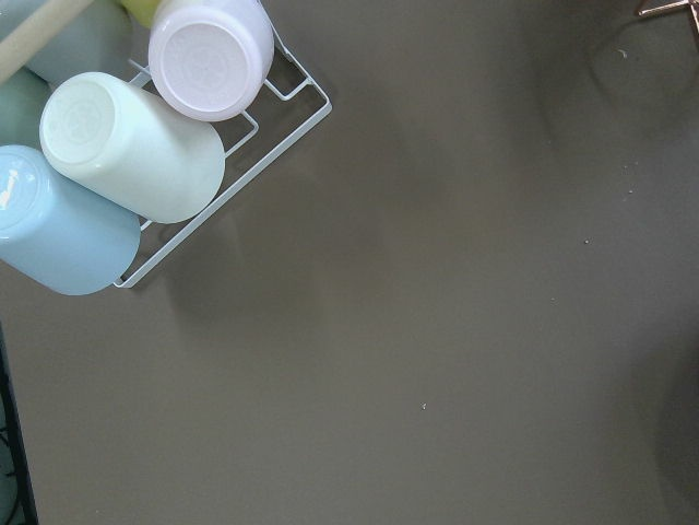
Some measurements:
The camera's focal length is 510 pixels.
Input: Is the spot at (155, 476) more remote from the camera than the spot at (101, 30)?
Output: yes
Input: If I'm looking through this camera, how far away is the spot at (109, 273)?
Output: about 32.2 cm
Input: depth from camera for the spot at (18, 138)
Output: about 32.1 cm
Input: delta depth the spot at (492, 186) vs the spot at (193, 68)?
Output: about 13.0 cm
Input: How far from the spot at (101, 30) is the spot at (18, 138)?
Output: about 8.7 cm
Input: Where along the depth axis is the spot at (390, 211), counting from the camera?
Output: about 40.0 cm
